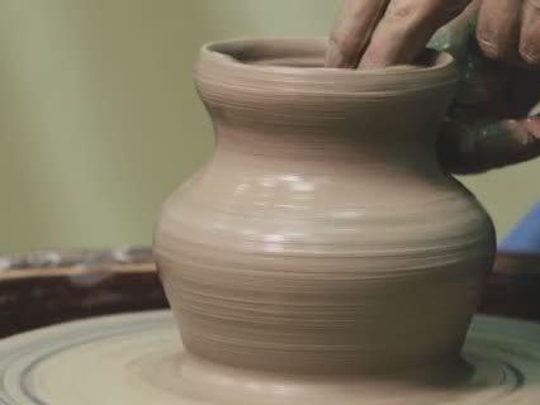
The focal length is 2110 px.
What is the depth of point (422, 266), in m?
0.965
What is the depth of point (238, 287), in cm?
96.1
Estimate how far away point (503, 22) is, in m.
1.009
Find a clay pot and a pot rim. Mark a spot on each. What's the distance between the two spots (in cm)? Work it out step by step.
Clay pot: at (322, 217), depth ≈ 95.5 cm
Pot rim: at (311, 67), depth ≈ 102.5 cm
Offset in the image plane ≈ 7.2 cm
Depth offset = 102.5 - 95.5 = 7.0 cm
Distance = sqrt(offset in the image plane^2 + depth offset^2) = sqrt(7.2^2 + 7.0^2) = 10.0 cm
